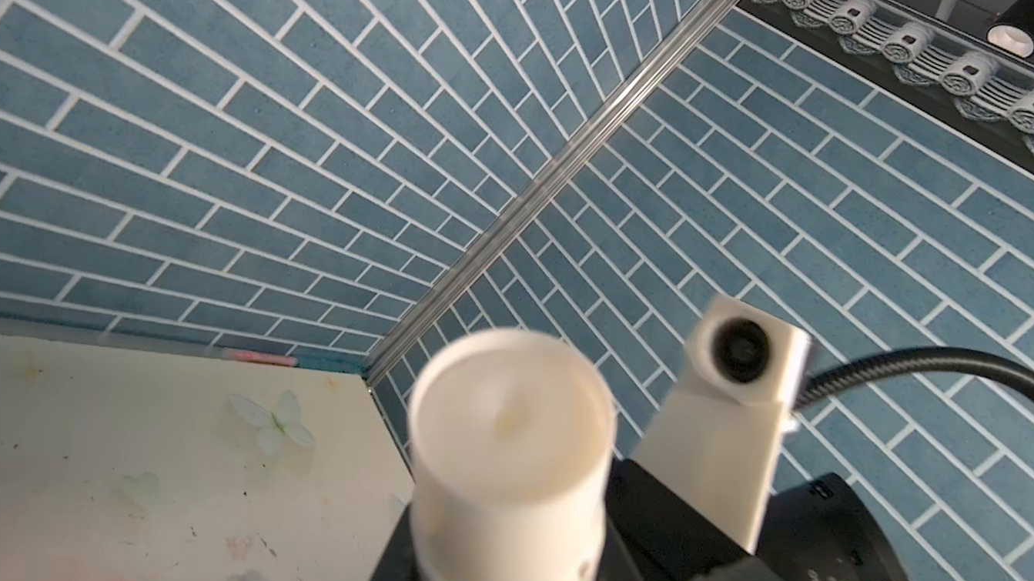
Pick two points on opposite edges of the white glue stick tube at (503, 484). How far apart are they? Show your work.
Actual span: about 2.1 cm
Endpoints: (415, 484), (604, 484)
Apparent span = 604 - 415 = 189 px
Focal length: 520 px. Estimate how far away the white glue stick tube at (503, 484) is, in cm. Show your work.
Distance from the camera = focal length * actual span / apparent span = 520 * 2.1 / 189 = 5.8 cm
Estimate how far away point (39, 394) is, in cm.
44.4
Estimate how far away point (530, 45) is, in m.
0.66
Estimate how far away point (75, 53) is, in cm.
39.1
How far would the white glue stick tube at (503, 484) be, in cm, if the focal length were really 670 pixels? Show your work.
Distance from the camera = focal length * actual span / apparent span = 670 * 2.1 / 189 = 7.4 cm
